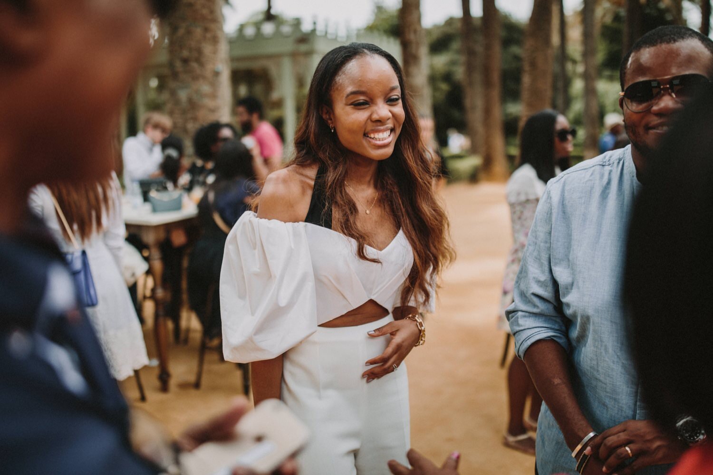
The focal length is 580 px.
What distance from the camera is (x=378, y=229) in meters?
2.21

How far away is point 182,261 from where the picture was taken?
590 cm

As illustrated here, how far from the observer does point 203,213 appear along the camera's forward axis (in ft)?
15.6

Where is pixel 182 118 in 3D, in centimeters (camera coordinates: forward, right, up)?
(811, -246, 168)

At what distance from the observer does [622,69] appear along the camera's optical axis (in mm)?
1881

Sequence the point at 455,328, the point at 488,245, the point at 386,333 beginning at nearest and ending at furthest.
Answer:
the point at 386,333 < the point at 455,328 < the point at 488,245

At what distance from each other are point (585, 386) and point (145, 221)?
399cm

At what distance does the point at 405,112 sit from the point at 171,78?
6.78 metres

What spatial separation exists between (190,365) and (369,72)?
401cm

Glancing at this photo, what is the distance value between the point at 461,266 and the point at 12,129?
8.32m

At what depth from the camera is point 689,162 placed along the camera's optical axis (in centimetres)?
86

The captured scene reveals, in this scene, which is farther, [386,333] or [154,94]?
[154,94]

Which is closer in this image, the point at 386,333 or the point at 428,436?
the point at 386,333

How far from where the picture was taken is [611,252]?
1621 millimetres

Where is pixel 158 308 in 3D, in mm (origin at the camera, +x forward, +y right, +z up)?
(4742, -1632, -586)

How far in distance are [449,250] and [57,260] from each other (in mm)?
1860

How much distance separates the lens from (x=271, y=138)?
297 inches

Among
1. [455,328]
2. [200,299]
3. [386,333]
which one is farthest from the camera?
[455,328]

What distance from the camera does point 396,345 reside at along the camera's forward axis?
208cm

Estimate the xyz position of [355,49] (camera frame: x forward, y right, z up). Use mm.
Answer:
(2145, -3, 702)

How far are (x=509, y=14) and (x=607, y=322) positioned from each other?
29244 millimetres

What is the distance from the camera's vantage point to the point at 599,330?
1.59m

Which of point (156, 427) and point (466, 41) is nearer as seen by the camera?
point (156, 427)
